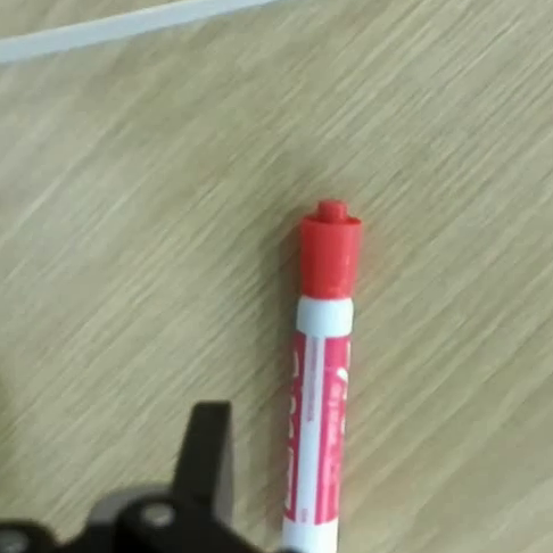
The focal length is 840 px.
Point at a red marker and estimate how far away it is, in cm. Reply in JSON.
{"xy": [329, 229], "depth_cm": 23.5}
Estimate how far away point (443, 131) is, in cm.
24.5
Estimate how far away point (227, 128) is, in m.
0.239
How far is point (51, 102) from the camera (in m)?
0.232
